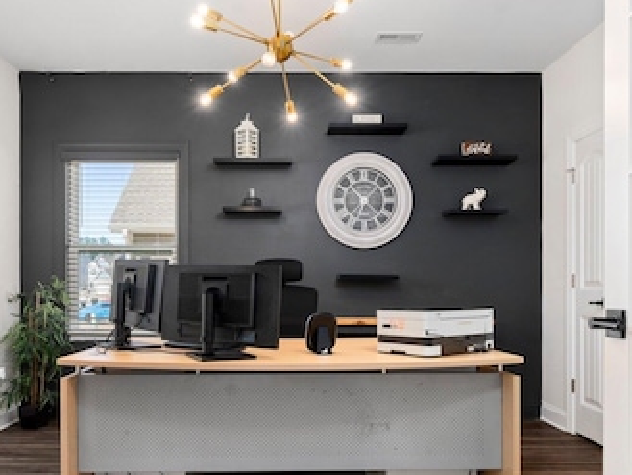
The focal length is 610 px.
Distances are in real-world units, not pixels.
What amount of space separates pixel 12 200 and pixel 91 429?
2822 millimetres

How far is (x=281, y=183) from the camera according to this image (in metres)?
4.93

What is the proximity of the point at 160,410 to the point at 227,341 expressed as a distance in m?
0.41

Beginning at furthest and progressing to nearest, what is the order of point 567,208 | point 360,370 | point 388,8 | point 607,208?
point 567,208, point 388,8, point 360,370, point 607,208

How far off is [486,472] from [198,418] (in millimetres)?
1345

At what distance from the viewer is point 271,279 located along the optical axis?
2661 millimetres

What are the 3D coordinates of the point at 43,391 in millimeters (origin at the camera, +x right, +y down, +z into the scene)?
(-2053, 1160, 4355)

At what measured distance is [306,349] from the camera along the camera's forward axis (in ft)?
9.50

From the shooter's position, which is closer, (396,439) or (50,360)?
(396,439)

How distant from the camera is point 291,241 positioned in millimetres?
4897

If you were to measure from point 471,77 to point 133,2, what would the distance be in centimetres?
271

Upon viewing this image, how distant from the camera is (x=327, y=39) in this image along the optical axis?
4.30m

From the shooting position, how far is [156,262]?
289 centimetres

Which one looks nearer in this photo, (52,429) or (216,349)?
(216,349)

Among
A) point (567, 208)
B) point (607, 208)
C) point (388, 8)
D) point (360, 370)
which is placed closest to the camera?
point (607, 208)

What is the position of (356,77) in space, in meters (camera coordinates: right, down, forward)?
(0.31, -1.25, 5.00)

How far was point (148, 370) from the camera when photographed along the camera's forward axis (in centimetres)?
252

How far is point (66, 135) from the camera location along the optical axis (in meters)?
4.84

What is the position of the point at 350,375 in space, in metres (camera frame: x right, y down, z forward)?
(0.15, 0.61, 2.59)

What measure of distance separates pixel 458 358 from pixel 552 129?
3.00m

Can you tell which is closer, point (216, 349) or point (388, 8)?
point (216, 349)

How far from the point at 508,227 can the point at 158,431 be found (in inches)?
138

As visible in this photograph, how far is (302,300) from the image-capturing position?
4110 mm
